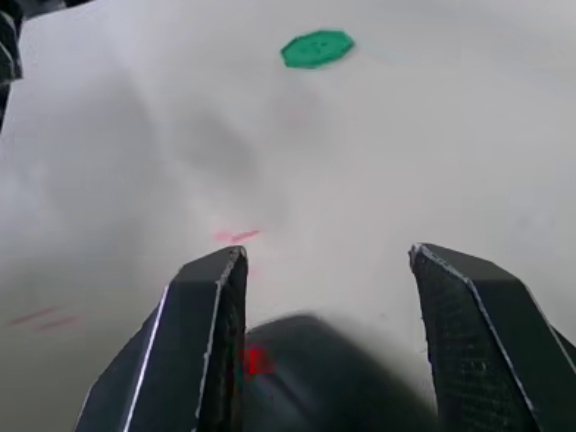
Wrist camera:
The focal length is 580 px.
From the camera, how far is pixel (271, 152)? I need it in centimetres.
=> 29.5 cm
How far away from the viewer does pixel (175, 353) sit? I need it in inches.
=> 2.6 in
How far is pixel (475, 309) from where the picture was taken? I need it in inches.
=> 2.8 in
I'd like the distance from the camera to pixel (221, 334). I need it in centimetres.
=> 7.0 cm
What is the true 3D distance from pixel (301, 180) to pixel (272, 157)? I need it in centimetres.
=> 2.7 cm
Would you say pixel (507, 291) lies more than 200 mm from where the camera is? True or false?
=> false
